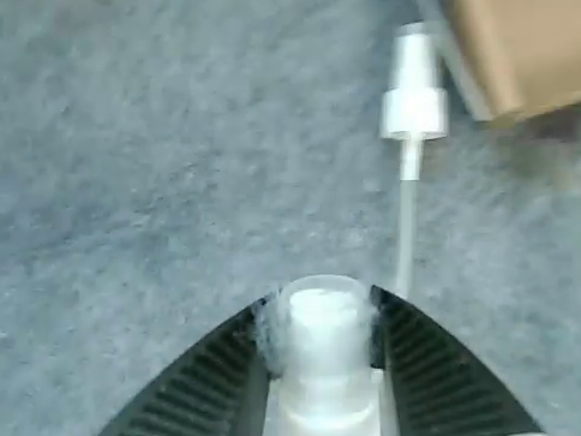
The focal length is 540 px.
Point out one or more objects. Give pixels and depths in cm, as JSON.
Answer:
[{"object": "cardboard box", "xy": [575, 12], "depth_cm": 20.2}]

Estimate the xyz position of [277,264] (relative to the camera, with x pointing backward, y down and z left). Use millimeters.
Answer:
(-237, 20, 5)

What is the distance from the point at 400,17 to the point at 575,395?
0.552 feet

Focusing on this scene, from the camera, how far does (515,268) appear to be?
0.22 m

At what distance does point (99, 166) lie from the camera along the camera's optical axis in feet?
0.82

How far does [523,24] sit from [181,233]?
0.541 feet

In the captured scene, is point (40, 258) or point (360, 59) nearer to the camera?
point (360, 59)

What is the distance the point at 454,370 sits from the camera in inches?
3.89

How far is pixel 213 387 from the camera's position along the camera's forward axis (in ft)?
0.33

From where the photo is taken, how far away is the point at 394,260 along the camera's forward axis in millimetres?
226

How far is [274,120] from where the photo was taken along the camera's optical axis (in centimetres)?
23.3

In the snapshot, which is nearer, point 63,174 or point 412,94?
point 412,94

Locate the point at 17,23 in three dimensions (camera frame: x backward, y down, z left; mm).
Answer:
(-254, -87, 122)

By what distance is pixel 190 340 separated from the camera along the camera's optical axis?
248 mm

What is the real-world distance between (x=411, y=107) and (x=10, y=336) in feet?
0.70

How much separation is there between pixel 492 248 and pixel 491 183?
0.03 metres

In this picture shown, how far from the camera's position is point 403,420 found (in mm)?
89

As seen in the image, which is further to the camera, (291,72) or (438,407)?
(291,72)
